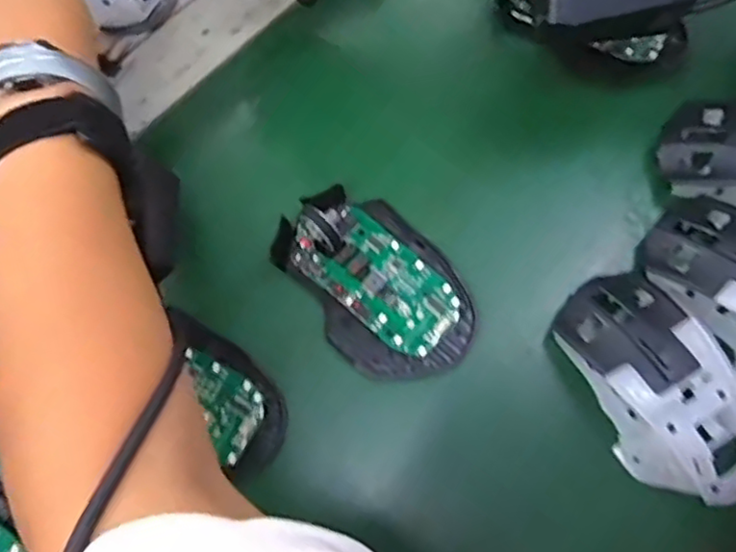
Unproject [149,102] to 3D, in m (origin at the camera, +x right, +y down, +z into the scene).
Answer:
(-0.131, -0.104, 0.389)

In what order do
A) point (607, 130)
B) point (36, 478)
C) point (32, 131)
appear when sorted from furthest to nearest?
1. point (607, 130)
2. point (32, 131)
3. point (36, 478)

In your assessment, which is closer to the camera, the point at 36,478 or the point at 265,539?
the point at 265,539

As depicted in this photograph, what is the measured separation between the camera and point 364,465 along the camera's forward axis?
0.359 metres

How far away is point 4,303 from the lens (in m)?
0.231

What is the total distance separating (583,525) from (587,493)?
0.018 meters

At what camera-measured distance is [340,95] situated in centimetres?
44.1

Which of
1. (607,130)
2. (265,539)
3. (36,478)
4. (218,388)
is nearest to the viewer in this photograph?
(265,539)

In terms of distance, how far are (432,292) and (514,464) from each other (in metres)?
0.130

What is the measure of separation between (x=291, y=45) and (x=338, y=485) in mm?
277

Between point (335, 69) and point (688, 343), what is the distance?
277mm

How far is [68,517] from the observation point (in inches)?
7.73

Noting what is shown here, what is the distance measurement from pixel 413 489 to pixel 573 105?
0.844 ft

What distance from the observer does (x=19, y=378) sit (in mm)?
220

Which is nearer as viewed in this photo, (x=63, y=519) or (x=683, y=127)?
(x=63, y=519)

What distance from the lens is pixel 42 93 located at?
0.277 m

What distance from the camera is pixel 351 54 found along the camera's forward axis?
0.428m

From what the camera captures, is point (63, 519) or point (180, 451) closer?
point (63, 519)

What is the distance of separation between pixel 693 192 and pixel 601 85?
3.89 inches

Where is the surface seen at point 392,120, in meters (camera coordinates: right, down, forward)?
(0.017, -0.108, 0.447)

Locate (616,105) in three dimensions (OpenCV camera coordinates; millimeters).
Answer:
(155, -106, 399)

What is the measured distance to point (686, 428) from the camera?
28.3 centimetres

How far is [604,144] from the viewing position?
1.356 feet
